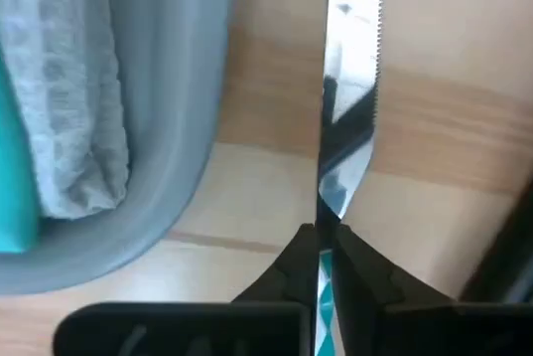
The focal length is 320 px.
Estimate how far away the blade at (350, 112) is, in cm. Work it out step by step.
Physical size ≈ 1.6 cm
Edges: (323, 111), (375, 114)
Apparent size = √((375 − 323)² + (114 − 111)²) = 52 px
Depth = focal length × physical size ÷ apparent size = 320 × 1.6 ÷ 52 = 9.8 cm
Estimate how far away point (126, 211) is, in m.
0.103
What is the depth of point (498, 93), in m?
0.114
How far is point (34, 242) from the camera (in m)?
0.097
